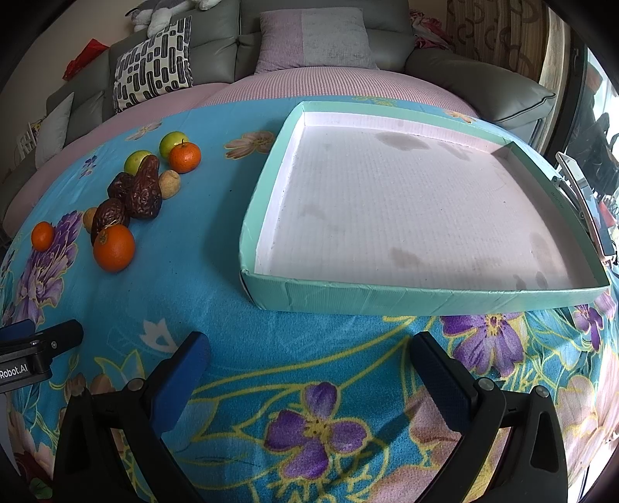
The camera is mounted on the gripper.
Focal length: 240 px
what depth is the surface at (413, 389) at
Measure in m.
0.088
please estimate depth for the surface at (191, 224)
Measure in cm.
15.3
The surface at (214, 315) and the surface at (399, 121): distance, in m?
0.267
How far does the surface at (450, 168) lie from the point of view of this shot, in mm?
187
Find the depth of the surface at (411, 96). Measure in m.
0.388
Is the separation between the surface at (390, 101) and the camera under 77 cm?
yes
